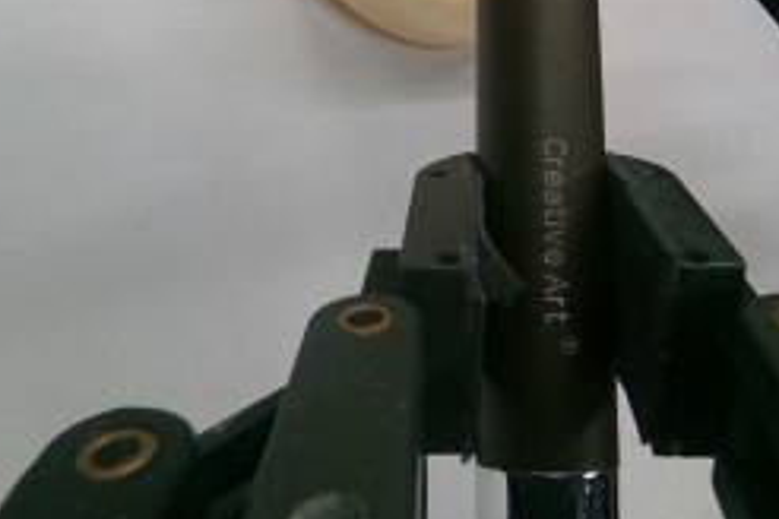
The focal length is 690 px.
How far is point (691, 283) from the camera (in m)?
0.068
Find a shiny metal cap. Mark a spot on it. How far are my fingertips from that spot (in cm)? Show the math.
Where the fingertips would meet: pixel (530, 218), depth ≈ 11.2 cm
Shiny metal cap: pixel (546, 511), depth ≈ 8.0 cm
Ahead = object depth - fingertip depth = 8.0 - 11.2 = -3.2 cm
Right of the fingertips ≈ -0.1 cm
Down from the fingertips ≈ 3.3 cm
Total distance = √(ahead² + right² + down²) = √((-3.2)² + (-0.1)² + 3.3²) = 4.6 cm
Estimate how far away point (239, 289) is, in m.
0.180
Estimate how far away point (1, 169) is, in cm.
16.4
